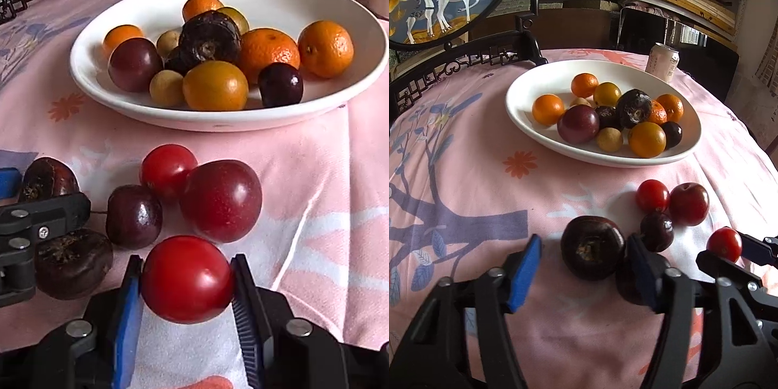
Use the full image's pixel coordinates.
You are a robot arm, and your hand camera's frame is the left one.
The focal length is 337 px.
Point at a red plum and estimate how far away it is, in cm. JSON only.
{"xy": [220, 201], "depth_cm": 13.9}
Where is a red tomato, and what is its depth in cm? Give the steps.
Pixel: (186, 280)
Edge pixels: (141, 280), (234, 280)
Size in pixels = 234 - 141 = 93 px
True size ~ 3.0 cm
Depth = focal length * true size / size in pixels = 337 * 3.0 / 93 = 10.9 cm
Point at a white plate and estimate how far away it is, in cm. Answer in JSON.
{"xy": [364, 43], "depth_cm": 22.5}
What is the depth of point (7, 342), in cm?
13.6
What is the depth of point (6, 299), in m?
0.092
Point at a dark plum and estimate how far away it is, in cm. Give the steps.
Pixel: (135, 215)
Edge pixels: (106, 217), (163, 217)
Size in pixels = 163 - 106 = 57 px
True size ~ 2.7 cm
Depth = focal length * true size / size in pixels = 337 * 2.7 / 57 = 16.0 cm
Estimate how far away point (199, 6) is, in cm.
26.1
